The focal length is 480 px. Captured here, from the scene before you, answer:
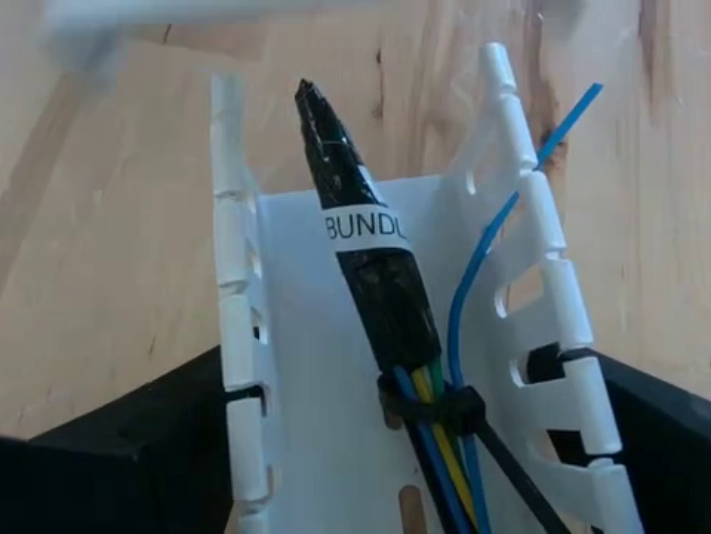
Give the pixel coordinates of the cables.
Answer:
[384, 304]

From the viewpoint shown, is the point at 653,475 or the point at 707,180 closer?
the point at 653,475

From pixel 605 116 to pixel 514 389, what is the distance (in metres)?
0.087

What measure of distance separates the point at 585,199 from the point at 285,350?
0.089 metres

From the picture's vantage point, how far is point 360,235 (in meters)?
0.089

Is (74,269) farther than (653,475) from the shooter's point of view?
Yes

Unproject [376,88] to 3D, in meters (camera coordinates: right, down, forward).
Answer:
(0.006, -0.050, 0.136)

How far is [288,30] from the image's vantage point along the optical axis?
14.0cm

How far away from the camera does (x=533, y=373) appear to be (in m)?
0.094

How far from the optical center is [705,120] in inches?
5.38

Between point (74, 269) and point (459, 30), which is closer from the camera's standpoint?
point (74, 269)

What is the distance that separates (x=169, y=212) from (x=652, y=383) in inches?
4.48

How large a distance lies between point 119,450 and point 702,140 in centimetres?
16.0

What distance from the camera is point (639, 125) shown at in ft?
0.446

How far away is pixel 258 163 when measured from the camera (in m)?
0.129

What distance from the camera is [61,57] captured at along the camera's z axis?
0.137 m

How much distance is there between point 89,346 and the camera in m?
0.116

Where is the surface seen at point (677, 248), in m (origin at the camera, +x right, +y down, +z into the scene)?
(0.087, -0.005, 0.127)
